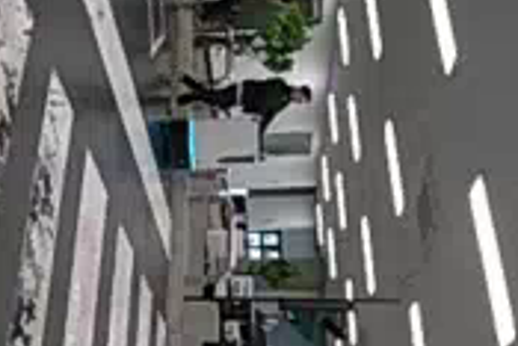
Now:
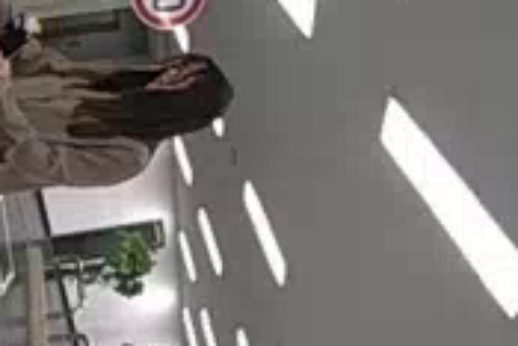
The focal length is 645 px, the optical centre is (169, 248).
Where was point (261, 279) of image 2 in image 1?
[426, 67]
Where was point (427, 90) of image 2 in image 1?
out of view
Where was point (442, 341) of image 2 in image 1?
out of view
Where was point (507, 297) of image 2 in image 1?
out of view
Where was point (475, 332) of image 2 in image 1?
out of view
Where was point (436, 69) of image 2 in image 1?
out of view
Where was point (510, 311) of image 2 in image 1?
out of view
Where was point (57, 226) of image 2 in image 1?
out of view
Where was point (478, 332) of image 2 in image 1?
out of view
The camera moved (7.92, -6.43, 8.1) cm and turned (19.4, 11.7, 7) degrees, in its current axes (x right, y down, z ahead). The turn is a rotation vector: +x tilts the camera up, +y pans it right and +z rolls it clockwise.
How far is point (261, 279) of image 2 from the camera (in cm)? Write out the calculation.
Same point in image 1: (426, 67)
Lens distortion: small
Corrected for the turn = (426, 67) rotated by (-19.4, -11.7, -7) degrees = (267, 274)
Disparity in x = 267 - 261 = 6 px, too small to triangulate
Depth ≈ 656.0 cm
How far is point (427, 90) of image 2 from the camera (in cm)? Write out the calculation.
Same point in image 1: out of view, so can't triangulate
Depth ≈ 301.4 cm
